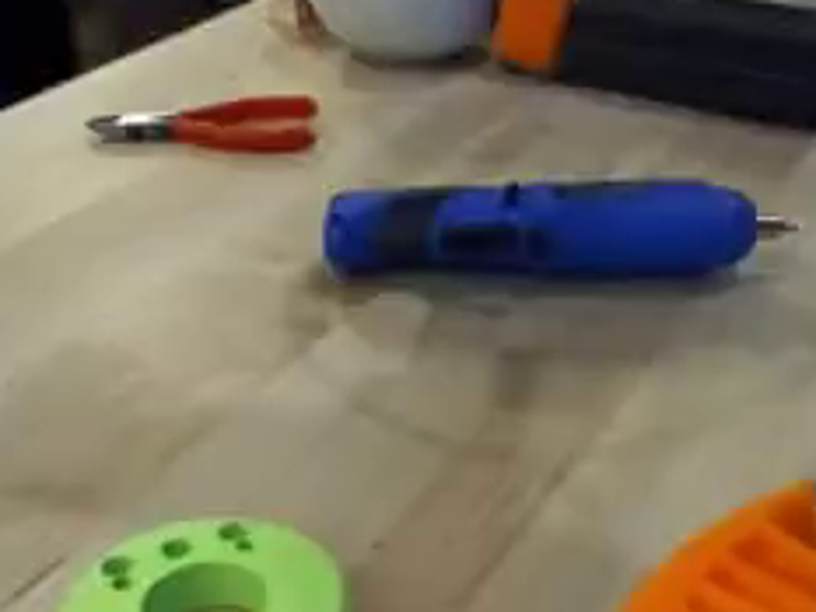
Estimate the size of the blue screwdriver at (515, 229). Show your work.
Physical size ≈ 23.9 cm
Endpoints: (327, 229), (793, 229)
Size in the image = 793 − 327 = 466 px
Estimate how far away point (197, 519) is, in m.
0.458
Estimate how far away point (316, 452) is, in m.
0.495
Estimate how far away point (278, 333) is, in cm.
56.7
